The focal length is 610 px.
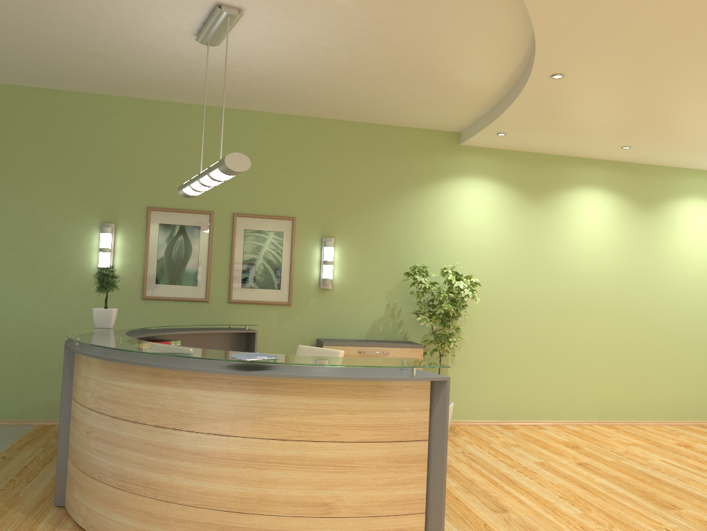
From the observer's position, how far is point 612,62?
15.3ft

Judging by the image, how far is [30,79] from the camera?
6.16m

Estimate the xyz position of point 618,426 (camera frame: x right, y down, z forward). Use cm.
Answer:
(330, 200, 761)

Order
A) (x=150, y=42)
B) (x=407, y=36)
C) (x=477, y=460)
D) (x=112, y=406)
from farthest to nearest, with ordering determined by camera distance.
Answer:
(x=477, y=460), (x=150, y=42), (x=407, y=36), (x=112, y=406)

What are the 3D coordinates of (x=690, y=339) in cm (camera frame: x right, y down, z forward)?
(440, 97, 800)

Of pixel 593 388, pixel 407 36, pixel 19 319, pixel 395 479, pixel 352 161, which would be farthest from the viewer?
pixel 593 388

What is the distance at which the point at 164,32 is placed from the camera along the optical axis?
4.86m

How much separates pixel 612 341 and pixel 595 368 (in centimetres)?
42

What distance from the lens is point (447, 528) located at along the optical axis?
401 cm

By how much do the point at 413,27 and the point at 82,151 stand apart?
12.7 ft

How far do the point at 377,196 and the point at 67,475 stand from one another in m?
4.39

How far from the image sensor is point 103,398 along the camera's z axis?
11.9 feet

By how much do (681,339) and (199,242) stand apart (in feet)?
20.4

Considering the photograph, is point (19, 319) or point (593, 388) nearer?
point (19, 319)

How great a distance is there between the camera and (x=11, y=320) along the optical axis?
6.29 metres

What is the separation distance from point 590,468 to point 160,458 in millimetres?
4049

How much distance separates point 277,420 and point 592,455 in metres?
4.19

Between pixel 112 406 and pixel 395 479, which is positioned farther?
pixel 112 406

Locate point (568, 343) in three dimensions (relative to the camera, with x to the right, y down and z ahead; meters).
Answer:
(2.68, 0.98, 7.63)

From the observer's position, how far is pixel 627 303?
7.82m

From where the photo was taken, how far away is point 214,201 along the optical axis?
6.76 m

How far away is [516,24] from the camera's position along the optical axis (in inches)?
175

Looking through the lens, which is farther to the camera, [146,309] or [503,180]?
[503,180]
